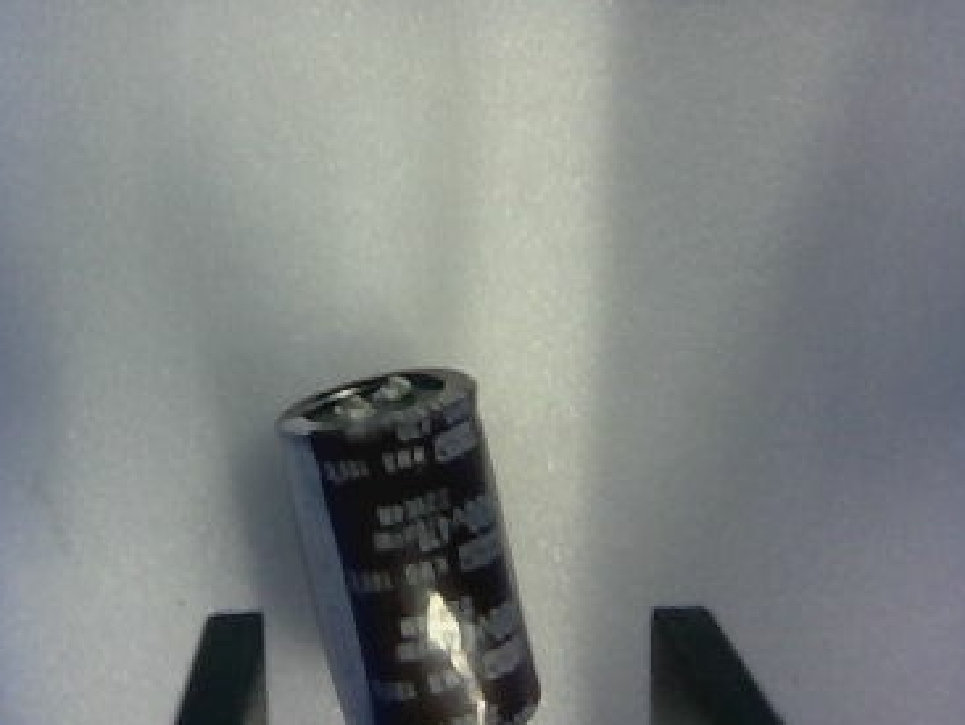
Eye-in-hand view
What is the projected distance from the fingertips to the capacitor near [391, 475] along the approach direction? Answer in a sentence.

Along the tool axis, the capacitor near [391, 475] sits beyond the tool tip by 15 mm.

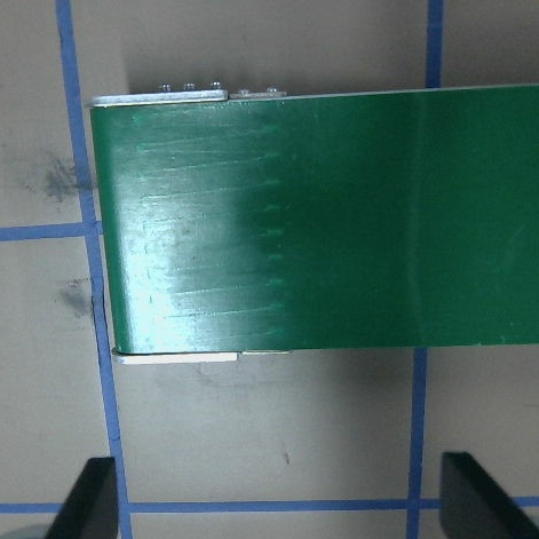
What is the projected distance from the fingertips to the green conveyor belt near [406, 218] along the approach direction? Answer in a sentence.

Along the tool axis, the green conveyor belt near [406, 218] sits beyond the tool tip by 161 mm.

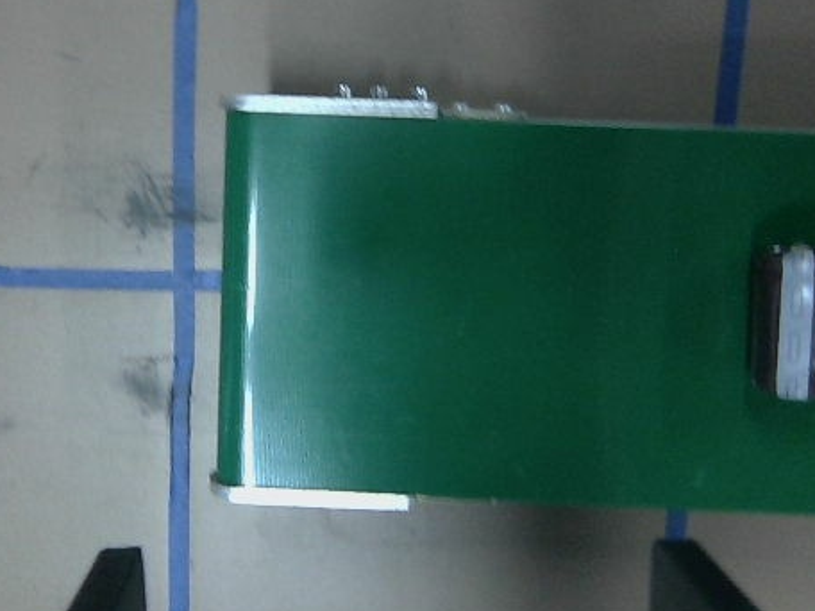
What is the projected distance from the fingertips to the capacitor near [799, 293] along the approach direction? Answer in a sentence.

Along the tool axis, the capacitor near [799, 293] sits beyond the tool tip by 126 mm.

